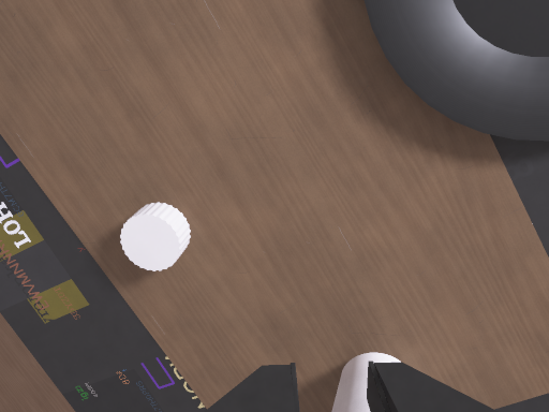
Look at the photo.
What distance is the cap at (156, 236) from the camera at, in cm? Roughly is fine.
31 centimeters

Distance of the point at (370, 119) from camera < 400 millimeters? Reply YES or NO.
YES

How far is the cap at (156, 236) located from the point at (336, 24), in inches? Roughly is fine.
7 inches

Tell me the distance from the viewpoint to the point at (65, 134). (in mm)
322 millimeters

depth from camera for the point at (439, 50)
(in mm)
255 millimeters

